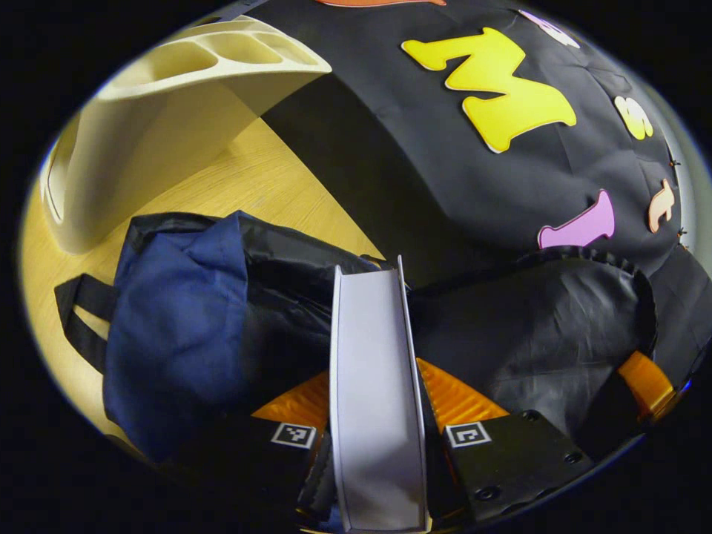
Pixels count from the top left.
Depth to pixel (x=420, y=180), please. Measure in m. 0.411
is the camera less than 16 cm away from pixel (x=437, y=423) Yes.
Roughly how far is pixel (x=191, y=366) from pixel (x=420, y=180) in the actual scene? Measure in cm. 45.8
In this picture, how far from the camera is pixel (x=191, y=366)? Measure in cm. 10.8
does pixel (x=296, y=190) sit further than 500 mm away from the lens No.
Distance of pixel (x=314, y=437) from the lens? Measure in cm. 6.3
